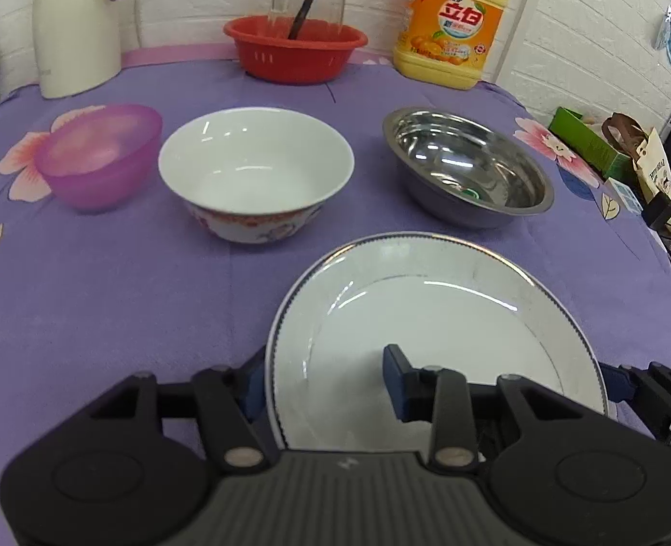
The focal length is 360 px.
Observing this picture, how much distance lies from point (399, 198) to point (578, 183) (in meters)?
0.253

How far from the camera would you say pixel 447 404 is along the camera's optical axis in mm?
81

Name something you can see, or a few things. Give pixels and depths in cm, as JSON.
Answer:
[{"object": "white plate", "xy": [436, 325], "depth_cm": 18.3}, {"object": "translucent purple bowl", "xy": [98, 156], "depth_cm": 24.2}, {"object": "desk", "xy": [98, 306], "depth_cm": 16.9}, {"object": "steel bowl", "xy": [467, 166], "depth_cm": 28.7}, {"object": "yellow detergent bottle", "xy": [450, 21], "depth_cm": 40.6}, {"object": "red basket", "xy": [294, 48], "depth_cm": 33.6}]

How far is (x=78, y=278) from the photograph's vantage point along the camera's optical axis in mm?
177

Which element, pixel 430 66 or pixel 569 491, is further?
pixel 430 66

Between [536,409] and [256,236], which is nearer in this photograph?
[536,409]

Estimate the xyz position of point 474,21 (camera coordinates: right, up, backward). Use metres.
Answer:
(0.200, 0.368, -0.402)

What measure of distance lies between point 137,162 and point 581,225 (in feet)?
1.284

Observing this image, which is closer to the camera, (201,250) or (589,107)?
(201,250)

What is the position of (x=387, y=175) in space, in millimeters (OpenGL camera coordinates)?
(43, 82, -291)

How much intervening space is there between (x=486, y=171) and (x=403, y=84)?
24.9cm

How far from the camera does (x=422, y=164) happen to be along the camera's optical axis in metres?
0.281

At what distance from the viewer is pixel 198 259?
0.667ft

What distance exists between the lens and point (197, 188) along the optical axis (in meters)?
0.214

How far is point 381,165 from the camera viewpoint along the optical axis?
0.298 metres

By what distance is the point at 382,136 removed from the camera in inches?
13.13

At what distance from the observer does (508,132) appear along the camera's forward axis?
417mm

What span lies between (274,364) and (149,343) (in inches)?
3.14
